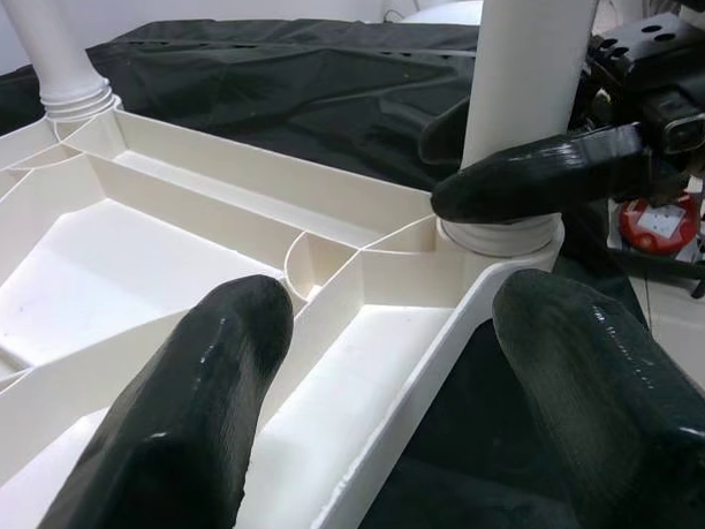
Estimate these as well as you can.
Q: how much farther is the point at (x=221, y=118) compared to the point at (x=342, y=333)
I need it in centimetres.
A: 18.2
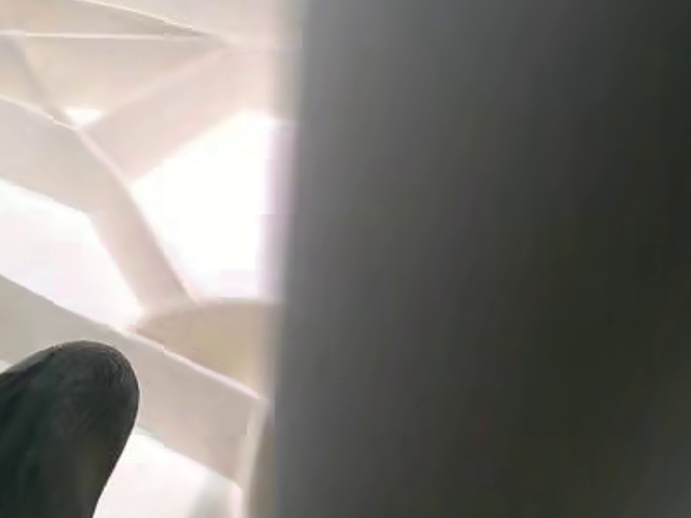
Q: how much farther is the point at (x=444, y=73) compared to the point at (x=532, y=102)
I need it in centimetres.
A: 2.1
